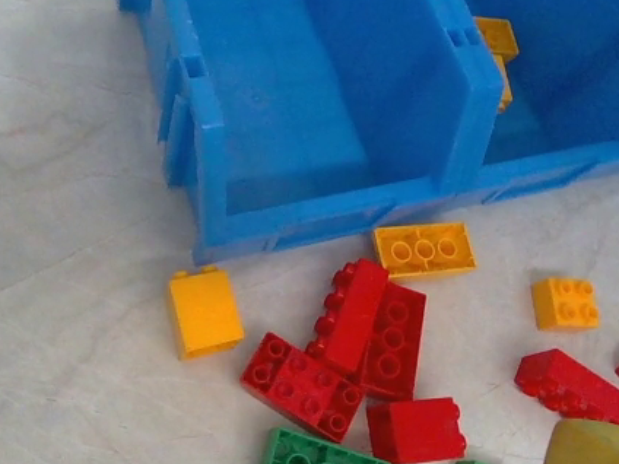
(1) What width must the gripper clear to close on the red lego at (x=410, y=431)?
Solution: roughly 31 millimeters
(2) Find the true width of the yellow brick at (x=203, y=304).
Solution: roughly 33 millimeters
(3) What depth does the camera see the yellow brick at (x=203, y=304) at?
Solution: roughly 300 millimeters
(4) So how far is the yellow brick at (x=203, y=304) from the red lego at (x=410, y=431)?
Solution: roughly 128 millimeters
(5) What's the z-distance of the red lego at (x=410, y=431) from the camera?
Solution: roughly 300 millimeters
